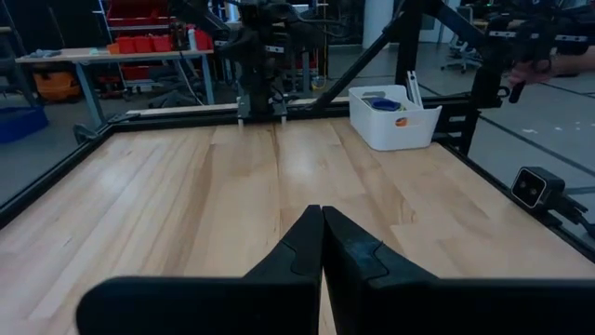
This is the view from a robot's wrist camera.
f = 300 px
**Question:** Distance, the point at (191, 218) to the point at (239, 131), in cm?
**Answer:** Close to 33.0 centimetres.

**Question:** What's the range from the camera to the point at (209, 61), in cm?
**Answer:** I'd say 308.7 centimetres.

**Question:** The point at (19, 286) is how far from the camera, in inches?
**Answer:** About 12.9 inches.

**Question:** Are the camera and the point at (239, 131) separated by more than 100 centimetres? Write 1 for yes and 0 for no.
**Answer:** 0

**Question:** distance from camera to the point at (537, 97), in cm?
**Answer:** About 367.8 centimetres.

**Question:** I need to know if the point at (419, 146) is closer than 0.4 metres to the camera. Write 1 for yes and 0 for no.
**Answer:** 0

